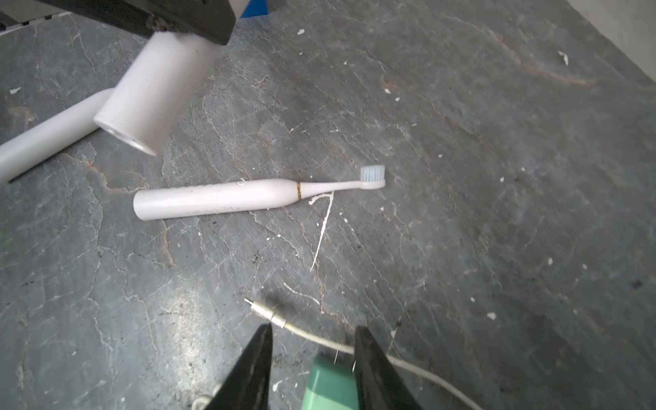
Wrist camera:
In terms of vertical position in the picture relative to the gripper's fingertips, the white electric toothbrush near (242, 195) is further up.
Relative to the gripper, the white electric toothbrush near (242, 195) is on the left.
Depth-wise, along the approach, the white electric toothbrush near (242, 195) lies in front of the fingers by 0.107 m.
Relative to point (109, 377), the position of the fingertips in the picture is higher.
